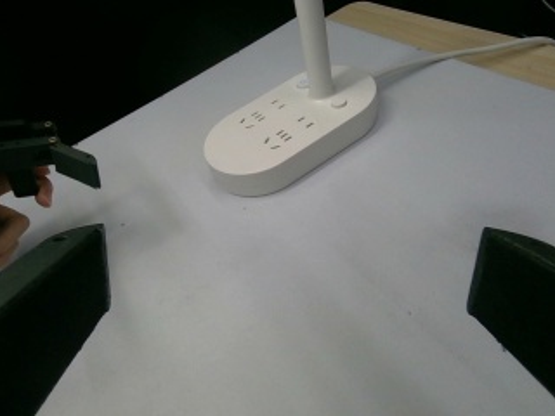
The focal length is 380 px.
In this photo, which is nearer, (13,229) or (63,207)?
(13,229)

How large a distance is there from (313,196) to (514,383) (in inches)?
7.23

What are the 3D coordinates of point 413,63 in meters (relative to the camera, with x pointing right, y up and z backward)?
(0.142, 0.153, -0.407)

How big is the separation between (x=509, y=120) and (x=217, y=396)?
12.62 inches

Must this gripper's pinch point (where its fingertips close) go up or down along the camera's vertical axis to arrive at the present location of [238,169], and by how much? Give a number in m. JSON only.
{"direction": "up", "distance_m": 0.040}

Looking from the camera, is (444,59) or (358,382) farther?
(444,59)

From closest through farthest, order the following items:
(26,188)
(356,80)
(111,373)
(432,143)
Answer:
1. (111,373)
2. (26,188)
3. (432,143)
4. (356,80)

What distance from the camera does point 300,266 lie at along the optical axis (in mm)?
285

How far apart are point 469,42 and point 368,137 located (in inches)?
8.76

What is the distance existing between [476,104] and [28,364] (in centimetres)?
39.0

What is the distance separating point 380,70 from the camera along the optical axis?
0.428m

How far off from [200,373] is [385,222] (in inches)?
6.80

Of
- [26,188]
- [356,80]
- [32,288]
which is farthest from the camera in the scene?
[356,80]

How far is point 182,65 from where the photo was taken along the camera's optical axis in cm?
54.8

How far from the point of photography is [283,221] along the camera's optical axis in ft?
1.039

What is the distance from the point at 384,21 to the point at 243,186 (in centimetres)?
37.5

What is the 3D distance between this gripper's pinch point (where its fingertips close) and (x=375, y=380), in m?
0.157

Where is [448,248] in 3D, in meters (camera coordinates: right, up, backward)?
(0.117, -0.028, -0.269)

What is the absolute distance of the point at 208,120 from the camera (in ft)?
1.440

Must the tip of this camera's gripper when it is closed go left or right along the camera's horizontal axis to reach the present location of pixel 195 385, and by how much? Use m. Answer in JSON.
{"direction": "left", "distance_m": 0.054}

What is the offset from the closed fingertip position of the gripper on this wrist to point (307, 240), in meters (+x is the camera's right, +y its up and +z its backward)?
(0.023, -0.019, -0.187)

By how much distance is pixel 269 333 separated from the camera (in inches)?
10.08

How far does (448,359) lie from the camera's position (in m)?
0.224

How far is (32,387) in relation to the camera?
6.3cm

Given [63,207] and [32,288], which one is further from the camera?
[63,207]

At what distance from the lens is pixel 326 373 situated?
232 millimetres

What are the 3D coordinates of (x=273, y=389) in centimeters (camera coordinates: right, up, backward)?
(-0.3, -11.2, -23.2)
